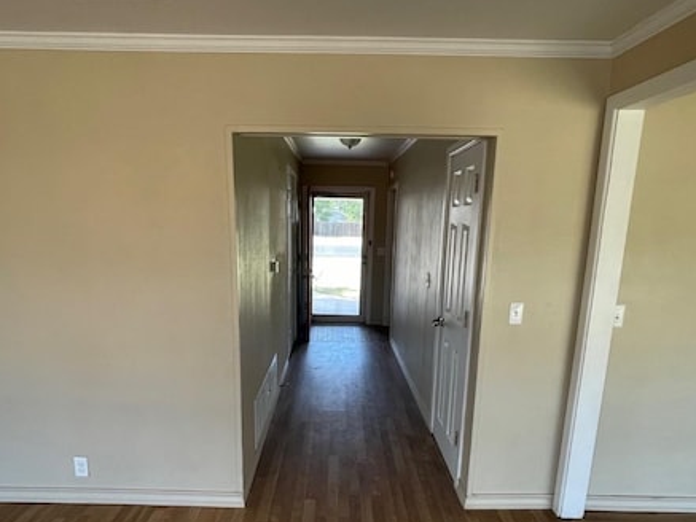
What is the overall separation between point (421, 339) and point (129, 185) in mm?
2753

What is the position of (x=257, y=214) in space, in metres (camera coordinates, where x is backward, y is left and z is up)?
(-3.11, 0.61, 0.30)

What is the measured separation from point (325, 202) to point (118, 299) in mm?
5106

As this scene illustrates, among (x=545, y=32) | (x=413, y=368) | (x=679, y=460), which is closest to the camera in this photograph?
(x=545, y=32)

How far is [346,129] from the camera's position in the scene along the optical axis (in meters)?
2.32

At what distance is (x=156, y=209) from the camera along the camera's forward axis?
2365 millimetres

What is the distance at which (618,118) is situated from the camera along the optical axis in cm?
224

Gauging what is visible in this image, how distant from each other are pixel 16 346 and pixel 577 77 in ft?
10.5

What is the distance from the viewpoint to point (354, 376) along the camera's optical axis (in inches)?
190

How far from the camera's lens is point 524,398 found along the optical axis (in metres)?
2.51

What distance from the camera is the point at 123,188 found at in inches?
92.6

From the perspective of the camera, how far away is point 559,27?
213 cm

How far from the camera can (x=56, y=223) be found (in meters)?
2.36

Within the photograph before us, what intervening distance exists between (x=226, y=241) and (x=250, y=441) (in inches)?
52.3

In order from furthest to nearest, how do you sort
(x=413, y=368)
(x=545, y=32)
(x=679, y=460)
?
(x=413, y=368) → (x=679, y=460) → (x=545, y=32)

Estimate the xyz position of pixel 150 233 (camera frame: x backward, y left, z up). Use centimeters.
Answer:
(-238, 102, 13)

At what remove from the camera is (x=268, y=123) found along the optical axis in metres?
2.33

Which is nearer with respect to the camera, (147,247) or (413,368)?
(147,247)

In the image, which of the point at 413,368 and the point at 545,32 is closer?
the point at 545,32

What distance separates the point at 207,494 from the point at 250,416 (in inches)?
20.1

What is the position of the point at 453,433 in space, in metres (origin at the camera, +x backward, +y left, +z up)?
(-2.94, -0.69, -1.14)

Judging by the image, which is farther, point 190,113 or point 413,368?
point 413,368

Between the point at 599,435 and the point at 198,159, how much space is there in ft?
8.66
